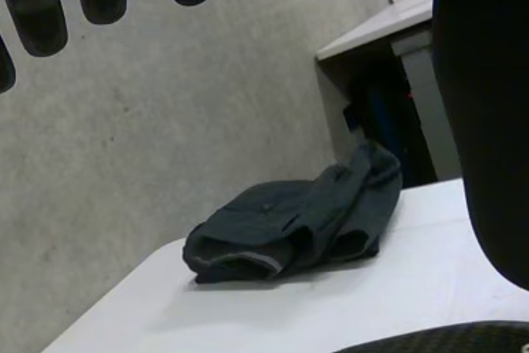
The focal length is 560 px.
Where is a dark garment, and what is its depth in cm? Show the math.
Position in the image: (282, 228)
Edge pixels: (190, 268), (400, 187)
Apparent size = √((400 − 190)² + (268 − 187)²) = 225 px
Real size ≈ 27.1 cm
Depth = focal length × real size ÷ apparent size = 560 × 27.1 ÷ 225 = 67.4 cm
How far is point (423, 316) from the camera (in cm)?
47.2
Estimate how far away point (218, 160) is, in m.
1.22
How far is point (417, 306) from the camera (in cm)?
49.0
